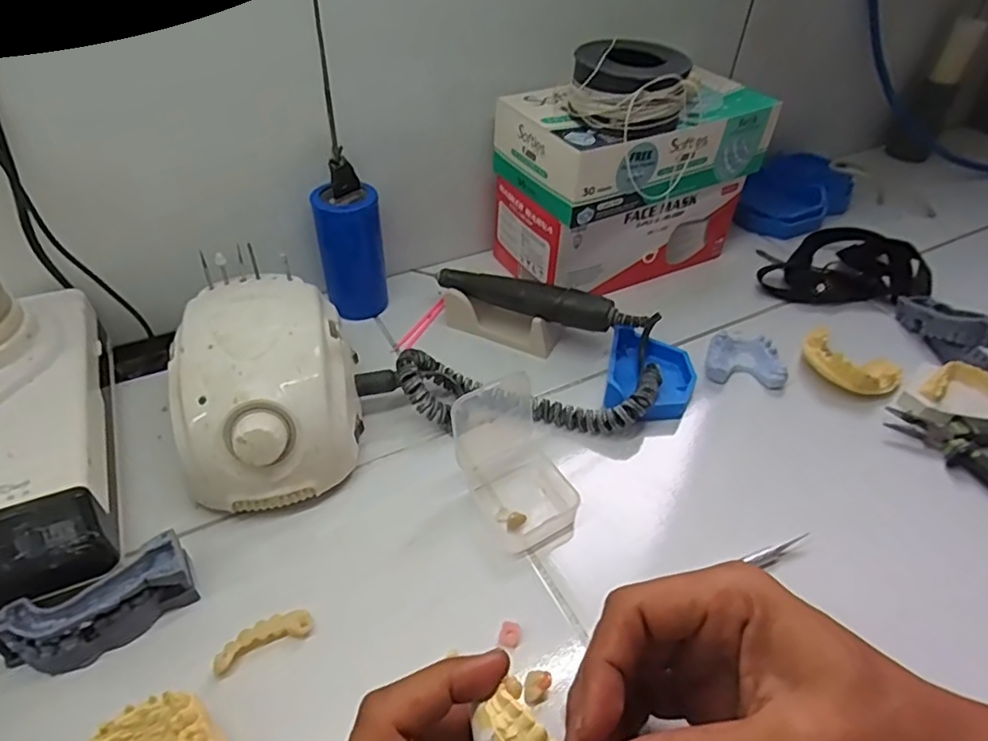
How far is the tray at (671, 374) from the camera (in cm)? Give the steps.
Edge pixels: (649, 338), (649, 421)
Physical size ≈ 6.2 cm
Apparent size = 421 - 338 = 83 px
Focal length ≈ 610 px
Distance from the camera = focal length * physical size / apparent size = 610 * 6.2 / 83 = 45.6 cm
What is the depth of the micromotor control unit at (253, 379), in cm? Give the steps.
Edge pixels: (264, 275), (264, 510)
Physical size ≈ 15.1 cm
Apparent size = 510 - 275 = 235 px
Distance from the camera = focal length * physical size / apparent size = 610 * 15.1 / 235 = 39.2 cm
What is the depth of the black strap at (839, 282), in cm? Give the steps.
Edge pixels: (757, 272), (929, 266)
Physical size ≈ 16.2 cm
Apparent size = sqrt((929 - 757)^2 + (272 - 266)^2) = 172 px
Distance from the camera = focal length * physical size / apparent size = 610 * 16.2 / 172 = 57.5 cm
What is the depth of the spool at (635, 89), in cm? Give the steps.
Edge pixels: (563, 96), (688, 96)
Physical size ≈ 9.1 cm
Apparent size = 688 - 563 = 125 px
Distance from the camera = focal length * physical size / apparent size = 610 * 9.1 / 125 = 44.4 cm
